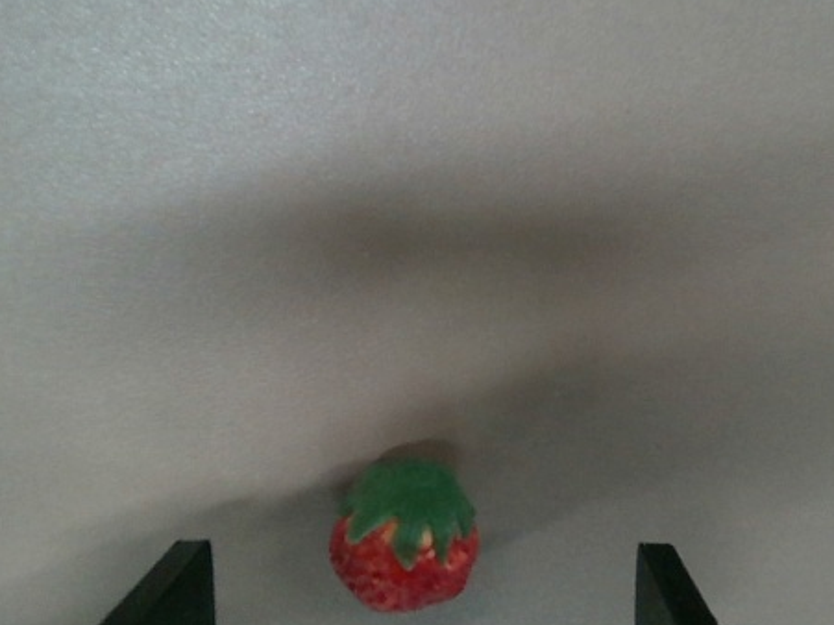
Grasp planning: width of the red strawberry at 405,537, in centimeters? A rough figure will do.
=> 3
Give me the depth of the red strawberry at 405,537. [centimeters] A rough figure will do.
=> 14
